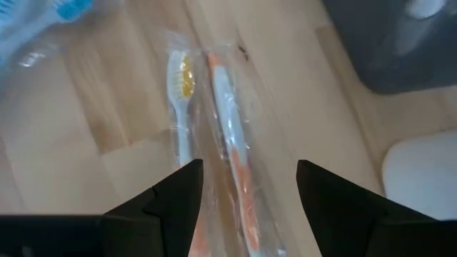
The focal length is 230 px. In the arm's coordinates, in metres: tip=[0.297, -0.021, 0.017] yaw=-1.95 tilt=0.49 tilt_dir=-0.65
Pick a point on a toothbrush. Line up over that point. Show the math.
Toothbrush: pixel (224, 95)
Where the gripper would land: (238, 165)
Error right in the image ≈ -0.008 m
Error up in the image ≈ 0.043 m
Image right, in the arm's axes = (cos(yaw), sin(yaw)) = (cos(-1.95), sin(-1.95)) = (-0.370, -0.929)
Image up, in the arm's axes = (-sin(yaw), cos(yaw)) = (0.929, -0.370)
Move = error right × image right + error up × image up = -0.008 × (-0.370, -0.929) + 0.043 × (0.929, -0.370) = (0.043, -0.008) m
New position = tip + move = (0.297, -0.021) + (0.043, -0.008) = (0.340, -0.029) m
Length of the move = √(0.043² + (-0.008)²) = 0.044 m
Lined up to begin with (within 0.02 m)? 0.044 ≥ 0.02, so no
